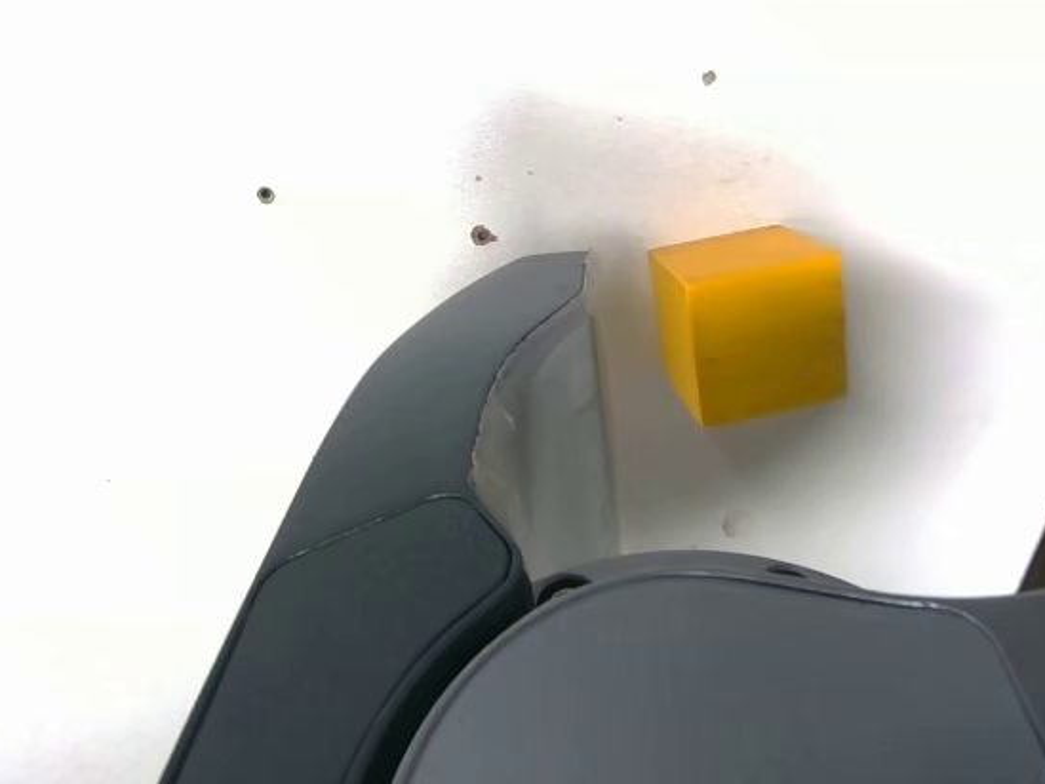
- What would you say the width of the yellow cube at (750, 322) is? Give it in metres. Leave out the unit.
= 0.050
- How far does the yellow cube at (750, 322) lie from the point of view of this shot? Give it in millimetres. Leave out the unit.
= 188
